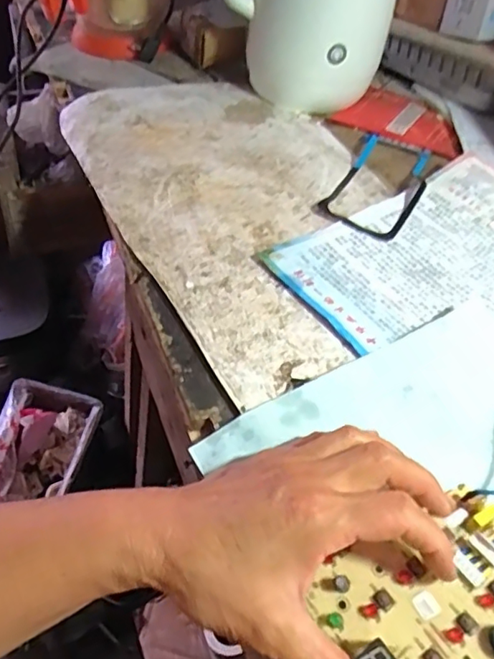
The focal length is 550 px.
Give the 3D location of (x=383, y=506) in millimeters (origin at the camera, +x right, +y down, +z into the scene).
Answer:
(63, 80, 277)

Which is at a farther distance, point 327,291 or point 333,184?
point 333,184

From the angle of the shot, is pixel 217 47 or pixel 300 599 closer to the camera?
pixel 300 599

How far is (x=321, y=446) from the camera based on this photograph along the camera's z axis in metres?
0.32

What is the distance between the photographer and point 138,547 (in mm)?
273

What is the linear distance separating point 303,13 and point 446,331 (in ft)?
1.37

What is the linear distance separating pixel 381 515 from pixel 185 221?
1.034ft

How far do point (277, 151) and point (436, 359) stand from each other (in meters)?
0.31

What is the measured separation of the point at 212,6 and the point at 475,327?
0.66 m

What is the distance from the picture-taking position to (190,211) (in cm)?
51.2

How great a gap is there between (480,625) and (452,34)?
688 mm

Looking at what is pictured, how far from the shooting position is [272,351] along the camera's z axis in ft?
1.34

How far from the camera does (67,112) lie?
612 millimetres

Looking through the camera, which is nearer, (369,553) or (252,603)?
(252,603)

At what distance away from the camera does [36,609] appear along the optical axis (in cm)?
27.8

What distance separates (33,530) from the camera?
0.28 meters

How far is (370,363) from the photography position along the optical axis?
40.6 centimetres

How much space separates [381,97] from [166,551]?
0.66 m

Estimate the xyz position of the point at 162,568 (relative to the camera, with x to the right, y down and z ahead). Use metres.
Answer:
(-0.041, 0.110, 0.271)

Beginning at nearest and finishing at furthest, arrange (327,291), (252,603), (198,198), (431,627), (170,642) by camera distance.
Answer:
1. (252,603)
2. (431,627)
3. (327,291)
4. (198,198)
5. (170,642)

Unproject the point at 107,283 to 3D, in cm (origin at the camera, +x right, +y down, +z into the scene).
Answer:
(-31.1, -10.4, 119.4)

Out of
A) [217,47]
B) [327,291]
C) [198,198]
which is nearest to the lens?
[327,291]

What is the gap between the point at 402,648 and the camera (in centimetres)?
28.8
